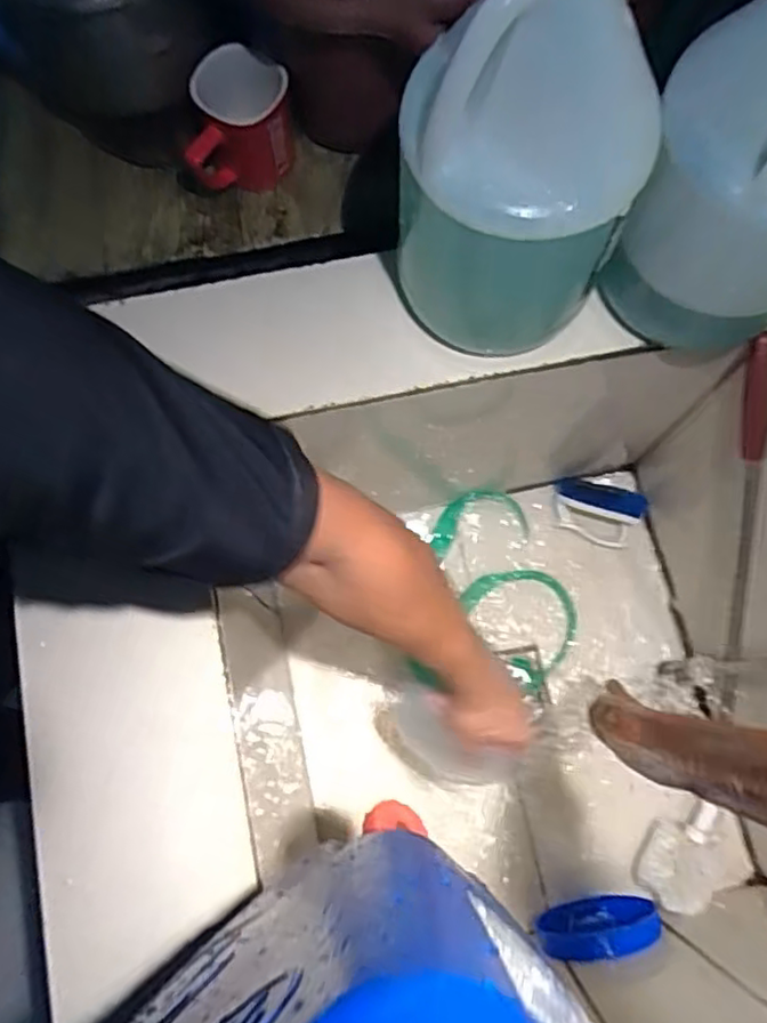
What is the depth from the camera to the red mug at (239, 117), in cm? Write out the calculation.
Edge pixels: (238, 43), (238, 187)
True span parallel to the image plane ~ 12.6 cm
Apparent span = 187 - 43 = 144 px
Focal length ~ 760 px
Depth = focal length * true span / apparent span = 760 * 12.6 / 144 = 66.5 cm
